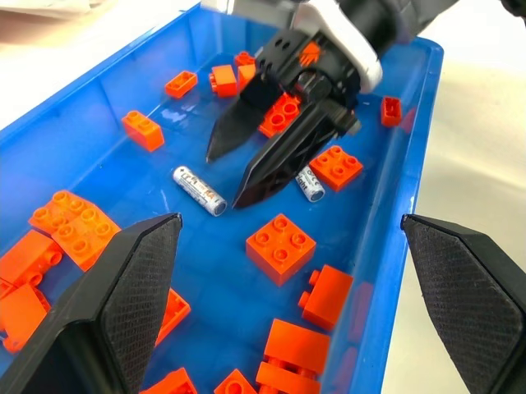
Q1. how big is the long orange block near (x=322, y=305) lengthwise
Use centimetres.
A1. 3.2 cm

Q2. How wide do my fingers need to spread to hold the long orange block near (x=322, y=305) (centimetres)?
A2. 1.8 cm

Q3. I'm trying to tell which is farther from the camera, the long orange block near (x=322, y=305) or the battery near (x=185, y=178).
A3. The battery

